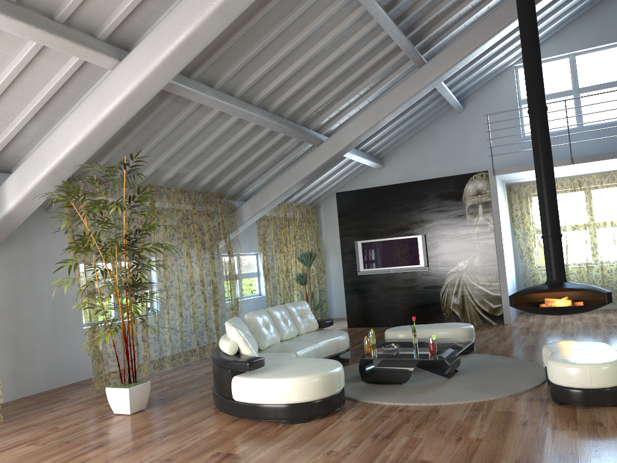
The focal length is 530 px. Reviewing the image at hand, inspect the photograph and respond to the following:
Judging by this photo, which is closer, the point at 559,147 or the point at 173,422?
the point at 173,422

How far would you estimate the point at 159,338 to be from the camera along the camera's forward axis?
32.8ft

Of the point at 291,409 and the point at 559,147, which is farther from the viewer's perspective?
the point at 559,147

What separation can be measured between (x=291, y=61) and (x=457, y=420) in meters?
4.61

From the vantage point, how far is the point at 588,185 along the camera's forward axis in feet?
46.7

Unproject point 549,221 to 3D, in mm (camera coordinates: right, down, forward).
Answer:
(3021, -124, 6688)

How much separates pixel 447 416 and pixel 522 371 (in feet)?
5.42

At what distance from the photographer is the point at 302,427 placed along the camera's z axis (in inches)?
168

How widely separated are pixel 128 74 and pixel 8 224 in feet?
7.42

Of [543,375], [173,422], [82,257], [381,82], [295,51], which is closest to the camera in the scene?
[173,422]

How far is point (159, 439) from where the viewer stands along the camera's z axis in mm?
4241

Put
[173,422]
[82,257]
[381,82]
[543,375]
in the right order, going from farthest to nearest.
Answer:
[82,257]
[381,82]
[543,375]
[173,422]

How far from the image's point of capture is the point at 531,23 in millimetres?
6826

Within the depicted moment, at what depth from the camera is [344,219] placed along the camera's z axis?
1025 cm

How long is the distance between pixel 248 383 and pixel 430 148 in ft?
26.2

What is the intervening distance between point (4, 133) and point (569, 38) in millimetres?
9659

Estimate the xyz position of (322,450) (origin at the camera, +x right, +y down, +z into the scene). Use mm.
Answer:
(98, 1511, 3685)

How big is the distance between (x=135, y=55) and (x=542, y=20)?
25.2 feet

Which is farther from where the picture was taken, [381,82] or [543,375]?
[381,82]

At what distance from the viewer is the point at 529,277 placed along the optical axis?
1473cm

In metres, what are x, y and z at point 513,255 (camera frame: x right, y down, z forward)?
(3.98, 0.46, 10.37)

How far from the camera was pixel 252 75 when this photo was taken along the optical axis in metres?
6.51

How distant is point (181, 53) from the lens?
4639 millimetres
